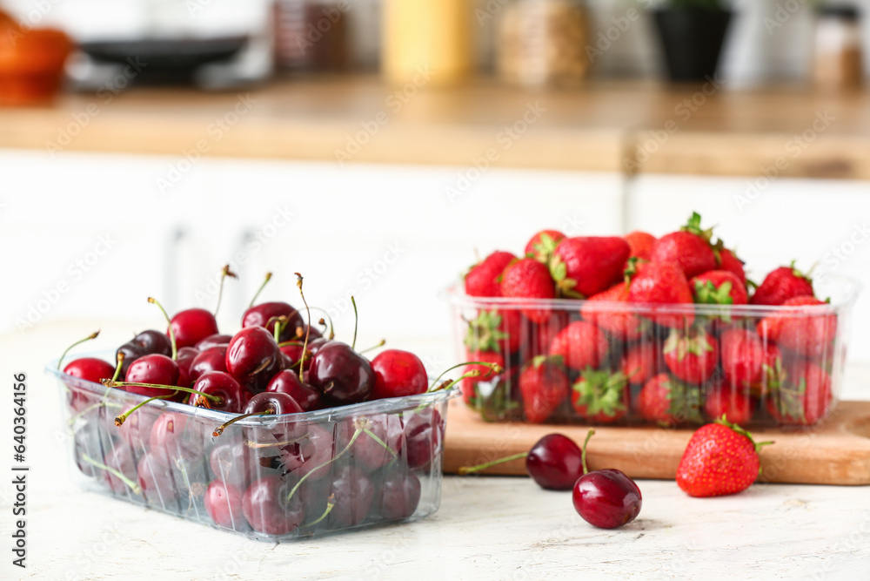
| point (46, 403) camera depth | 33.0 inches. |
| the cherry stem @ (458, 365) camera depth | 25.6 inches. |
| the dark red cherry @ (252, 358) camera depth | 25.0 inches. |
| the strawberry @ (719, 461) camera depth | 26.8 inches. |
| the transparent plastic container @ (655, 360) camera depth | 28.5 inches. |
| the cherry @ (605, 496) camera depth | 25.4 inches. |
